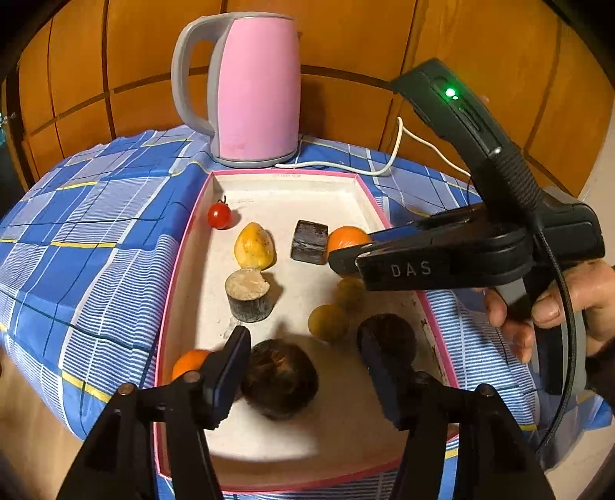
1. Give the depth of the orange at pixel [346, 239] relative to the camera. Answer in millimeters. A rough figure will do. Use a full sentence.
The camera depth at the orange at pixel [346, 239] is 183 millimetres.
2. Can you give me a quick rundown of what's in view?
A white tray with a pink rim sits on a blue patterned cloth, holding a mix of small round fruit-like items and a couple of short chunky pieces. A pink and grey kettle stands behind it, and a hand on the right holds a black device marked DAS. Two black gripper fingers reach in from the bottom edge.
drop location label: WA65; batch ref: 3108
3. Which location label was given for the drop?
WA65
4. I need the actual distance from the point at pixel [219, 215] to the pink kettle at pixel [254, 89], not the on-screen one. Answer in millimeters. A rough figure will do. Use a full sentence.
Measured in 3D, the distance from the point at pixel [219, 215] to the pink kettle at pixel [254, 89] is 181 millimetres.
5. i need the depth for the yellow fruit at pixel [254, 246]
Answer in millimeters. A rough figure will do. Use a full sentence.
The camera depth at the yellow fruit at pixel [254, 246] is 187 millimetres.
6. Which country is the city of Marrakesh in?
Marrakesh is in Morocco.
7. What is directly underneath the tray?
The tray is on a blue patterned cloth.
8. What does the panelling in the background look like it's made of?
It looks like varnished wood.
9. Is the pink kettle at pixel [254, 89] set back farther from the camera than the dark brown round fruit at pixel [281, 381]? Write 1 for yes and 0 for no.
1
